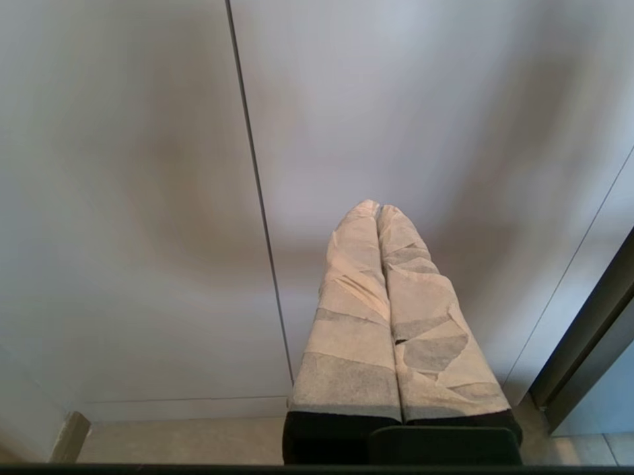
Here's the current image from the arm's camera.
Prompt: Less than 30 centimetres between the lens and the spot at (580, 96)? Return JSON.
Response: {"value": false}

Prompt: Please report how much more distance separates the camera from the spot at (566, 351) than from the spot at (168, 185). Answer in centimeters. Return JSON.
Response: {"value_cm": 30.7}

Prompt: Range to the spot at (291, 272)? Answer in centimeters. Return JSON.
Response: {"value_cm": 64.0}

Prompt: Estimate how far from the lens the spot at (151, 228) is. Answer in centimeters. Return JSON.
Response: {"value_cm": 56.8}

Prompt: Give me the range from the camera to the spot at (193, 36). Answer in centimeters. Return JSON.
Response: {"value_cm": 40.0}

Prompt: Camera-to-spot at (122, 26) range? Answer in centimeters. Return JSON.
Response: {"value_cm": 39.2}

Prompt: what's the real distance the spot at (566, 351) to the spot at (193, 36)
Answer in centimeters. Return JSON.
Response: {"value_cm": 85.4}

